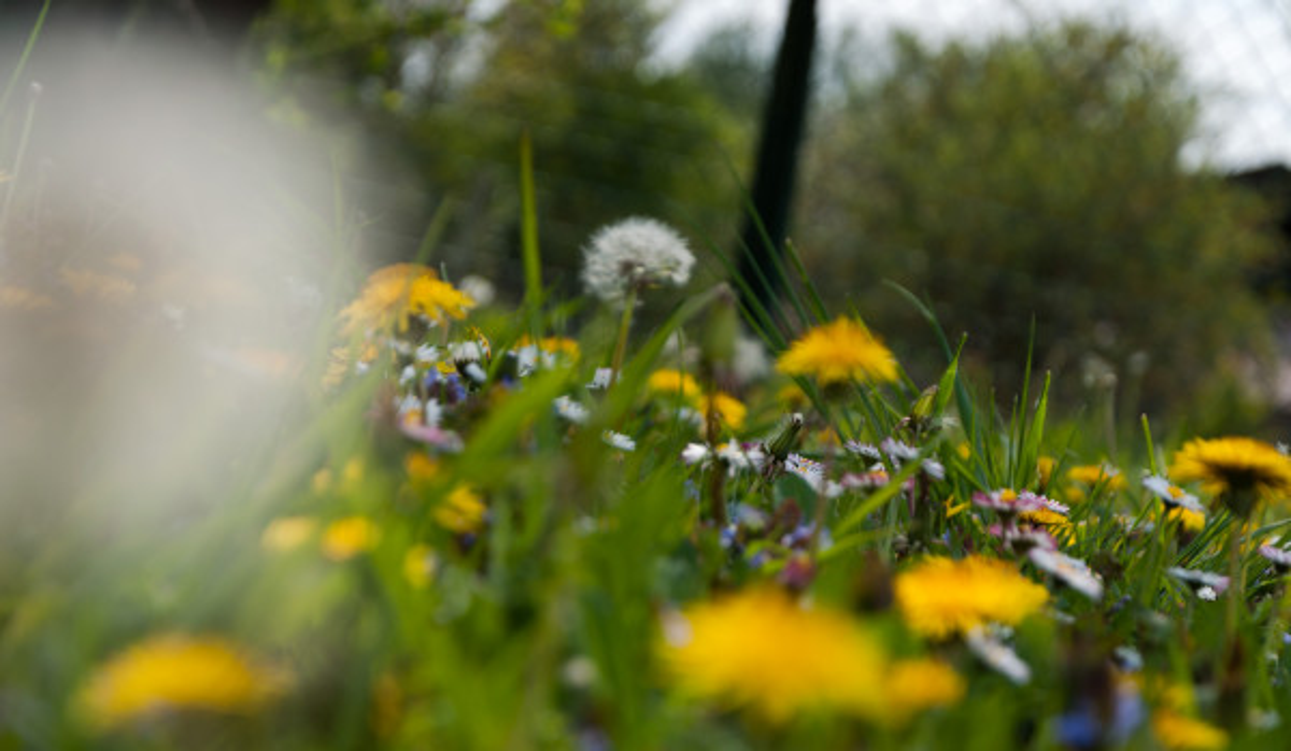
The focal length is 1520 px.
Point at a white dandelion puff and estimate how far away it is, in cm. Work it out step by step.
Location: (635, 259)
Edges: (584, 267), (687, 248)
Apparent size = sqrt((687 - 584)^2 + (267 - 248)^2) = 105 px
Actual size ≈ 3.9 cm
Distance from the camera = focal length * actual size / apparent size = 1520 * 3.9 / 105 = 56.5 cm
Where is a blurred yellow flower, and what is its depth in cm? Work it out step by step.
Location: (773, 657)
Edges: (663, 638), (883, 676)
Apparent size = sqrt((883 - 663)^2 + (676 - 638)^2) = 223 px
Actual size ≈ 4.5 cm
Distance from the camera = focal length * actual size / apparent size = 1520 * 4.5 / 223 = 30.7 cm
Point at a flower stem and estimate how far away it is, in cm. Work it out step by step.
Location: (622, 334)
Edges: (612, 381), (633, 285)
Apparent size = sqrt((633 - 612)^2 + (381 - 285)^2) = 98 px
Actual size ≈ 3.2 cm
Distance from the camera = focal length * actual size / apparent size = 1520 * 3.2 / 98 = 49.6 cm
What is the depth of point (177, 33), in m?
0.825
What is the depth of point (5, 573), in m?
0.365
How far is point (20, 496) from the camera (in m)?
0.389
